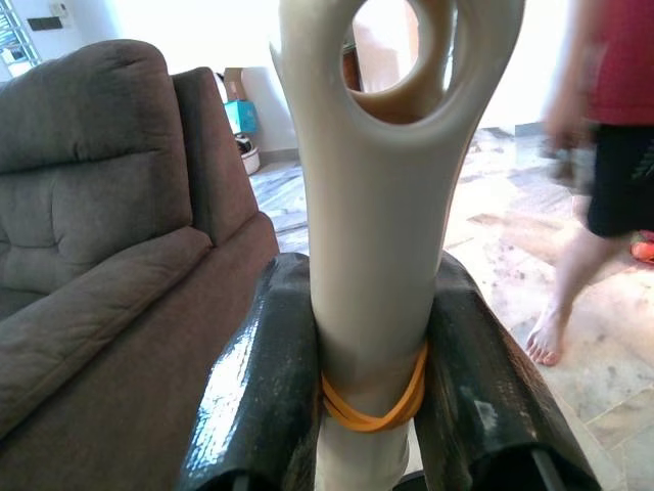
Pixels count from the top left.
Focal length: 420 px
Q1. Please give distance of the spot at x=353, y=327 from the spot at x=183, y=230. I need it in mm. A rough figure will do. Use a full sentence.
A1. The actual distance between the spot at x=353, y=327 and the spot at x=183, y=230 is close to 893 millimetres.

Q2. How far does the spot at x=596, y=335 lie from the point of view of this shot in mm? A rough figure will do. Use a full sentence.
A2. The distance between the camera and the spot at x=596, y=335 comes out to 1073 millimetres.

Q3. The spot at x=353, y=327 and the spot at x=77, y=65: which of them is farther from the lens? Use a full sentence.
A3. Between the spot at x=353, y=327 and the spot at x=77, y=65, the more distant from the lens is the spot at x=77, y=65.

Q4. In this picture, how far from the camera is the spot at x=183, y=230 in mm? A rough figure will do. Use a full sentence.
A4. Seen from the camera, the spot at x=183, y=230 lies at a depth of 897 millimetres.

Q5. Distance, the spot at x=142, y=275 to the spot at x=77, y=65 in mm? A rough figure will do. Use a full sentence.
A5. In the real scene, the spot at x=142, y=275 and the spot at x=77, y=65 are separated by 440 millimetres, point to point.

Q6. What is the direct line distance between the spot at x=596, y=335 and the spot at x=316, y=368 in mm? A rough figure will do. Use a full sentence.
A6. The 3D distance between the spot at x=596, y=335 and the spot at x=316, y=368 comes to 1242 millimetres.

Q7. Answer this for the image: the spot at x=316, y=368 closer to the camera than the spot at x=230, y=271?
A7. Yes

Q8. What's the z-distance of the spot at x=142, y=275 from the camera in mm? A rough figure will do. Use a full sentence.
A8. The spot at x=142, y=275 has a depth from the camera of 800 millimetres.

